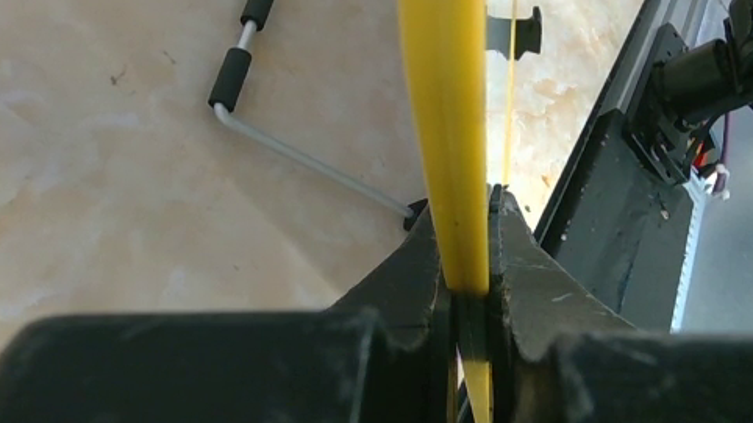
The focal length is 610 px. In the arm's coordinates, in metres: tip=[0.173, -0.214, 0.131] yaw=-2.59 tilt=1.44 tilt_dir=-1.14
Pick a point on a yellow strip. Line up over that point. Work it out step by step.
Yellow strip: pixel (442, 36)
Spot straight below the gripper: (258, 297)
Gap right in the picture ≈ -0.064 m (as if seen from straight overhead; perspective puts the point's pixel right of the landing spot)
Gap up in the picture ≈ -0.020 m (as if seen from straight overhead; perspective puts the point's pixel above the landing spot)
Picture right, in the arm's axes = (cos(yaw), sin(yaw)) = (cos(-2.59), sin(-2.59)) = (-0.852, -0.524)
Picture up, in the arm's axes = (-sin(yaw), cos(yaw)) = (0.524, -0.852)
Move = gap right × picture right + gap up × picture up = -0.064 × (-0.852, -0.524) + (-0.020) × (0.524, -0.852) = (0.044, 0.051) m
Goal = tip + move = (0.173, -0.214) + (0.044, 0.051) = (0.217, -0.163) m
Length of the move = √(0.044² + 0.051²) = 0.067 m
Lined up before the move (within 0.02 m)? 0.067 ≥ 0.02, so no
